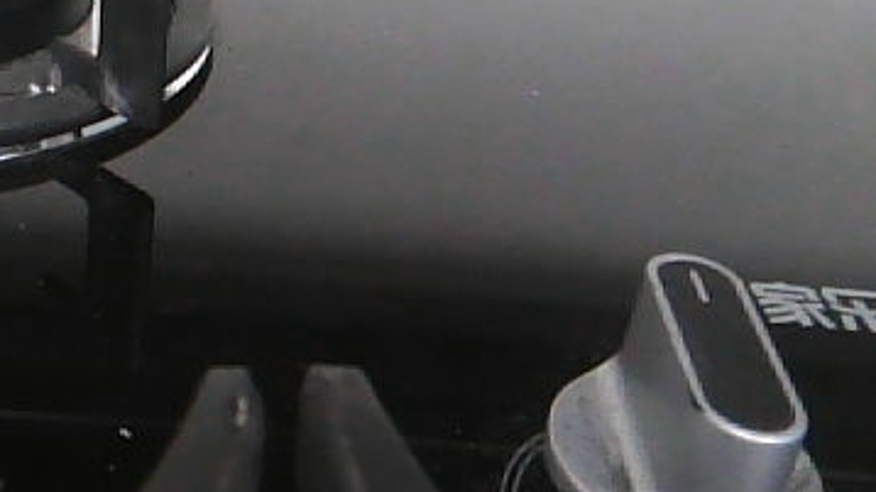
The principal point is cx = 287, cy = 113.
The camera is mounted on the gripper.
Operator: Estimate the silver knob's position minus the fingertip point, component-wise along the camera axes x right, y down, z forward, in cm.
Robot: 5.7, 1.1, 5.5
